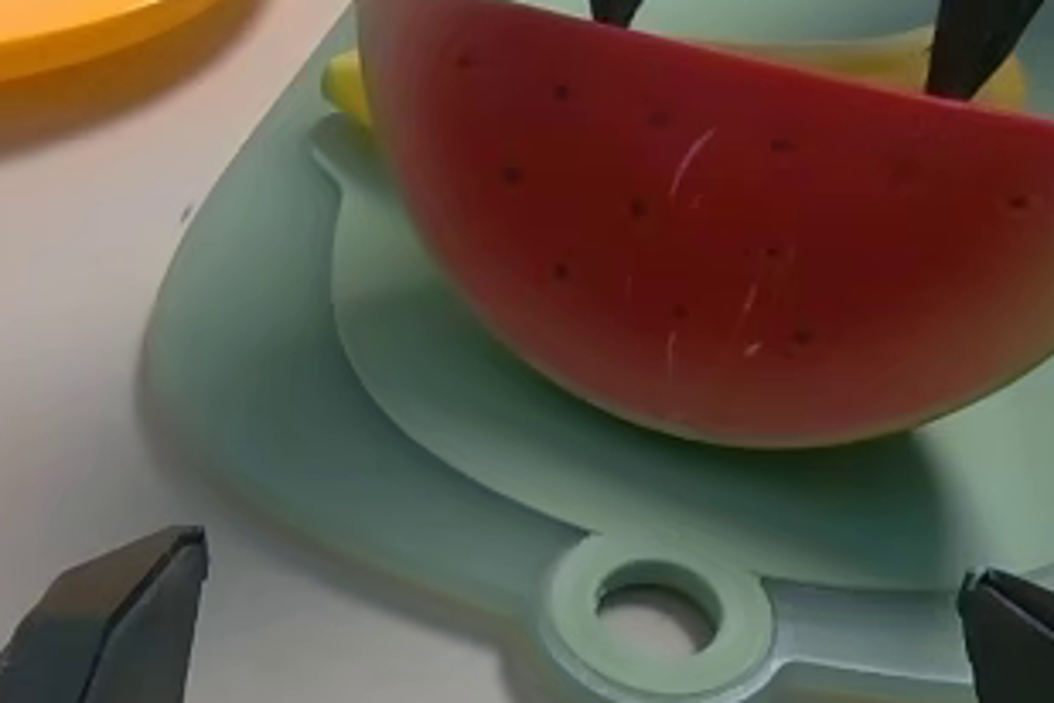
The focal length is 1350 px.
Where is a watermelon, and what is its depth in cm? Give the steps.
Position in the image: (748, 250)
Opposite edges: (704, 440), (786, 66)
Apparent size = √((786 - 704)² + (440 - 66)²) = 383 px
Physical size ≈ 6.1 cm
Distance = focal length · physical size / apparent size = 1350 · 6.1 / 383 = 21.5 cm
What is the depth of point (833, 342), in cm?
21.3
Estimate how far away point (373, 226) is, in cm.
28.2
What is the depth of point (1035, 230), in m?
0.19
